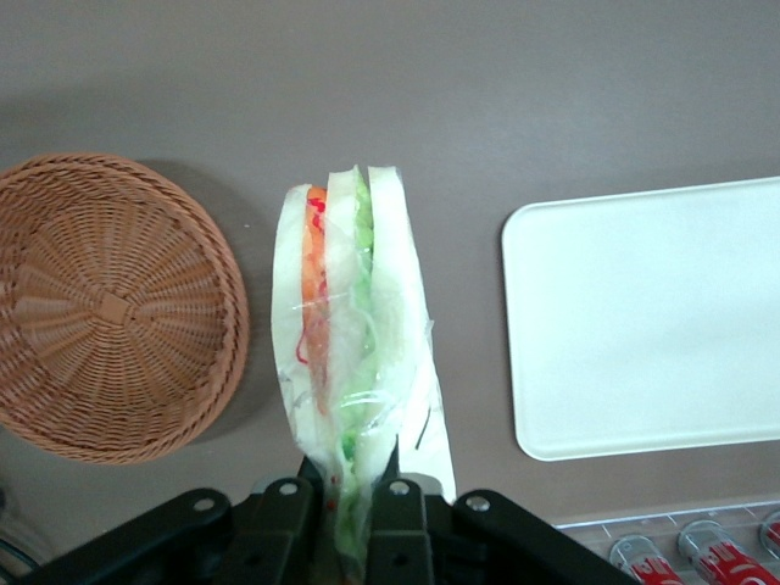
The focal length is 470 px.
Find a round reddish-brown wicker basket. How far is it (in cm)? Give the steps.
Position in the image: (126, 313)
Endpoints: (124, 160), (124, 462)
Apparent span = 462 - 160 = 302 px
Real span: about 28.3 cm
Depth = focal length * real span / apparent span = 470 * 28.3 / 302 = 44.0 cm
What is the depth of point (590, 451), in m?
0.494
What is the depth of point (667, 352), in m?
0.478
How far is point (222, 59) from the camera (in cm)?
44.5
